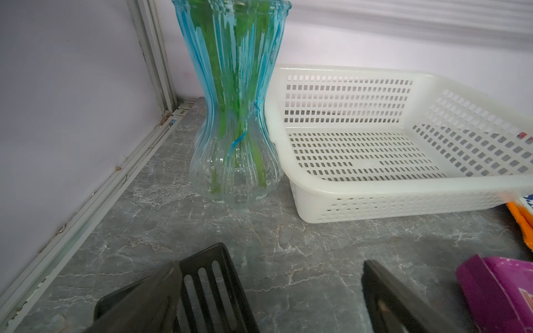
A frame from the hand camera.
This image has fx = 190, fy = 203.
How far apart are the fingertips and the white basket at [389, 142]?
(A) 24.5cm
(B) 92.8cm
(C) 38.1cm
(D) 59.5cm
(C) 38.1cm
Give the along-axis distance from the fingertip plane to the purple bag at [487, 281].
(A) 3.3cm
(B) 6.6cm
(A) 3.3cm
Tell me whether the black slotted scoop is left or right of the end effector.
(A) right
(B) left
(B) left
How big is the sideways gap from the hand to the purple bag, and which way?
(A) 17.8cm to the left
(B) 17.8cm to the right
(B) 17.8cm to the right
